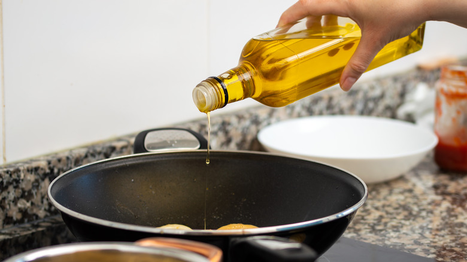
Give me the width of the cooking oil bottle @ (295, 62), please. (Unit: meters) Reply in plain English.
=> Looks like 0.067 m.
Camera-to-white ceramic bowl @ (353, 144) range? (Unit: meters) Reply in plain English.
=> Roughly 1.030 m.
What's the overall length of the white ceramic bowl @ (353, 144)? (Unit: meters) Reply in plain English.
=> I make the white ceramic bowl @ (353, 144) about 0.228 m.
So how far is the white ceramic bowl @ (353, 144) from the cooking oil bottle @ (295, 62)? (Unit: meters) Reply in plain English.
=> Around 0.355 m, point to point.
